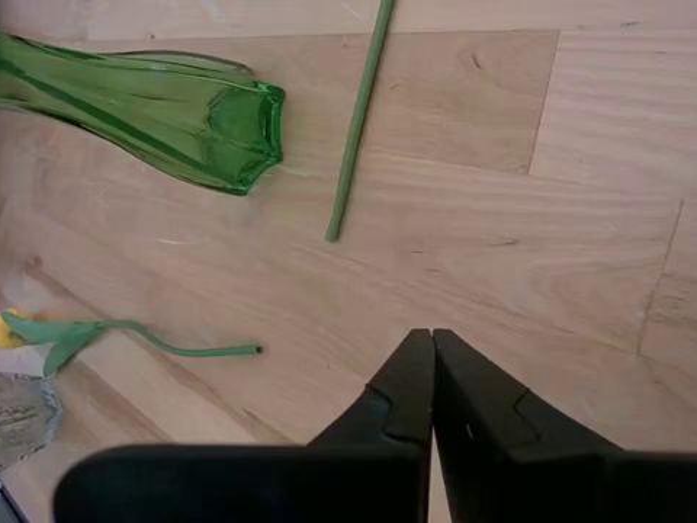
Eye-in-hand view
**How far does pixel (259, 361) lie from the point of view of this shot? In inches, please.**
9.5 in.

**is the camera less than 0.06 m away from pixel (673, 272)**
No.

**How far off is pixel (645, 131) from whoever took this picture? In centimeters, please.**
12.8 cm.

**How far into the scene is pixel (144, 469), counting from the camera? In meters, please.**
0.035 m.

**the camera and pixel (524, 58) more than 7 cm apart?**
Yes.

